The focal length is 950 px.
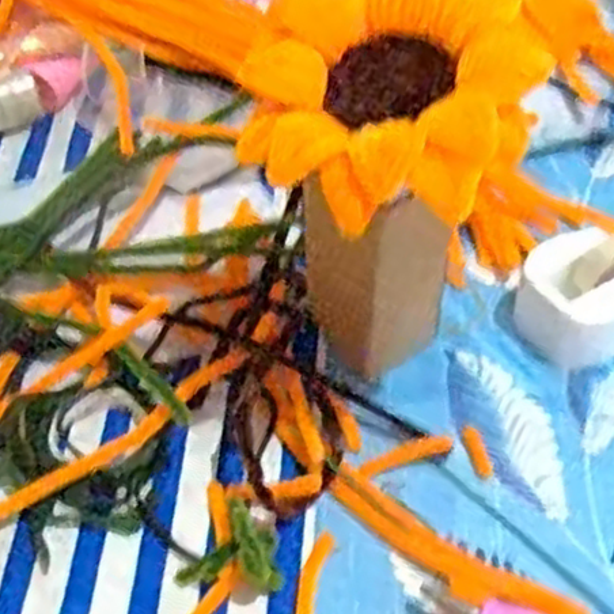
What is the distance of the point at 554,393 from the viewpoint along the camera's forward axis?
478 mm

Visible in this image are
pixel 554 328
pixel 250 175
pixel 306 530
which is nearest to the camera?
pixel 306 530

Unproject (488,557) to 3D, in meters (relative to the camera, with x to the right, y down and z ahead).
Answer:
(0.080, 0.111, 0.428)

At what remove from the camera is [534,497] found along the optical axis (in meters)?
0.445

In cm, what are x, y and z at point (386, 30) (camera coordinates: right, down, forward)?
(3.0, -10.7, 37.1)

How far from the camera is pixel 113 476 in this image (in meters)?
0.449

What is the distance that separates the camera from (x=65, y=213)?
1.793 feet

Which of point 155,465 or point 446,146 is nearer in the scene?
point 446,146

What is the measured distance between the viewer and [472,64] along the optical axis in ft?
1.163

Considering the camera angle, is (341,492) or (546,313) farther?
(546,313)

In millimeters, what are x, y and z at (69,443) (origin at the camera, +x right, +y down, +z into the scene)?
(-119, 69, 470)

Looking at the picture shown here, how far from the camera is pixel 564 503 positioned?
1.450 ft

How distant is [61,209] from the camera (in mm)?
549

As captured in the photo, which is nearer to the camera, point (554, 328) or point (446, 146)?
point (446, 146)

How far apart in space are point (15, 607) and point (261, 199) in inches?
10.87

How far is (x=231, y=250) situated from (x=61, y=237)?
102 mm

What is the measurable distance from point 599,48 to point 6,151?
39.4 centimetres

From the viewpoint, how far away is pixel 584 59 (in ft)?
2.060

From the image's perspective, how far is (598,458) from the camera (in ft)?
1.491

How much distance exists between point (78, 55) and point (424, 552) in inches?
15.75

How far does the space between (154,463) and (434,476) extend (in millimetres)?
133

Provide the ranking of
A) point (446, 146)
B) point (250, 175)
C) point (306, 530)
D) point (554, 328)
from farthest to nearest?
1. point (250, 175)
2. point (554, 328)
3. point (306, 530)
4. point (446, 146)

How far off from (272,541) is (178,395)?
0.083 metres
